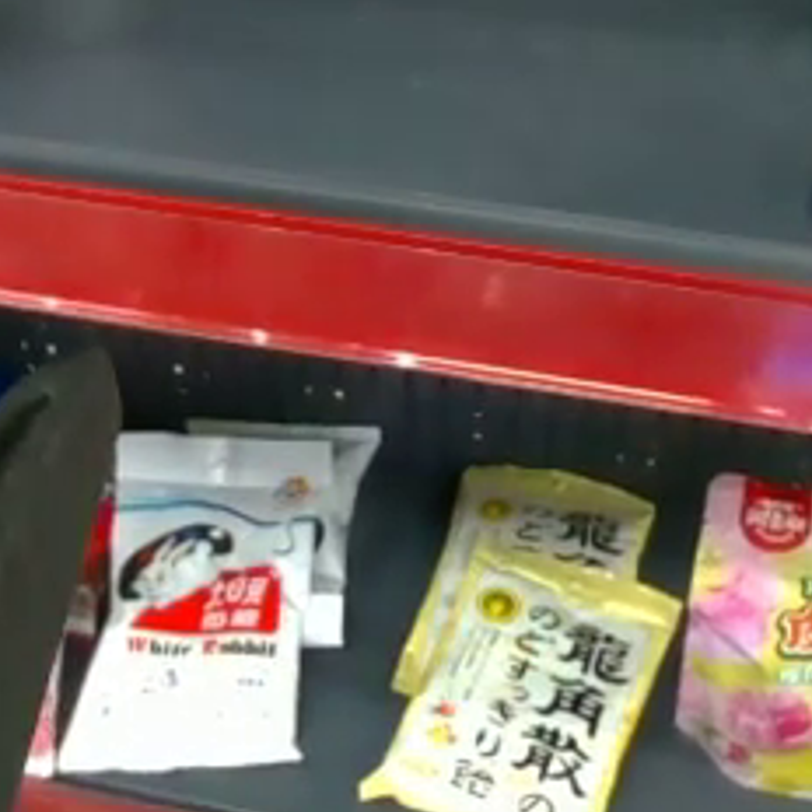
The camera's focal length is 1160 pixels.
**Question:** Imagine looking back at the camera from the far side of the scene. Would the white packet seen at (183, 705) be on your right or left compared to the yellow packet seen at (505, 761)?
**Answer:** Right.

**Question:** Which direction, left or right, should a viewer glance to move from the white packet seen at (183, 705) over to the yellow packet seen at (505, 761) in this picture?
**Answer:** Right.

